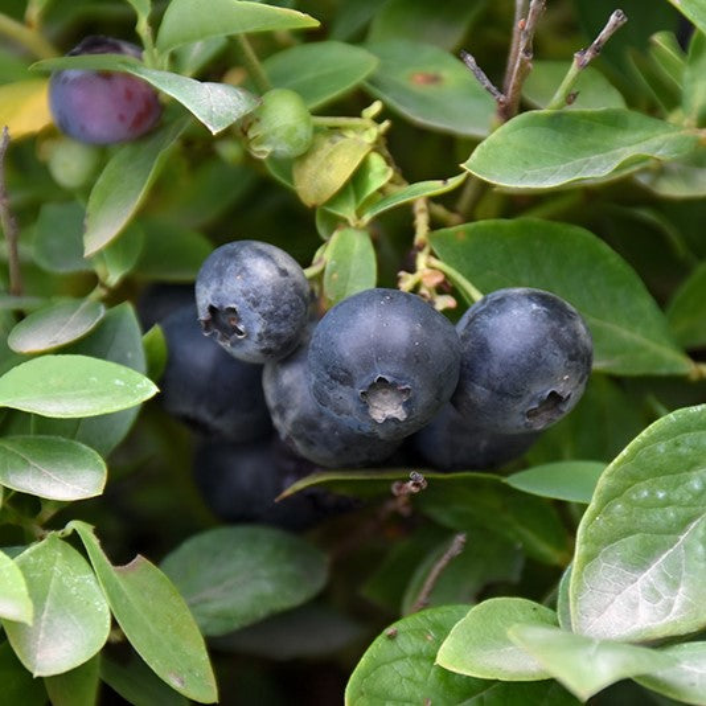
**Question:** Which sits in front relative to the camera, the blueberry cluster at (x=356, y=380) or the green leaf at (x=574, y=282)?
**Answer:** The blueberry cluster.

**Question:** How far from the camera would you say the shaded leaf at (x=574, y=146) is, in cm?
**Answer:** 20 centimetres.

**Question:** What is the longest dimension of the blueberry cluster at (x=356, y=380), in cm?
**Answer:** 4 centimetres.

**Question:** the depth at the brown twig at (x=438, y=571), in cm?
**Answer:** 20 centimetres.

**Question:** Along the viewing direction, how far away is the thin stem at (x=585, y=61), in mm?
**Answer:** 192 millimetres.

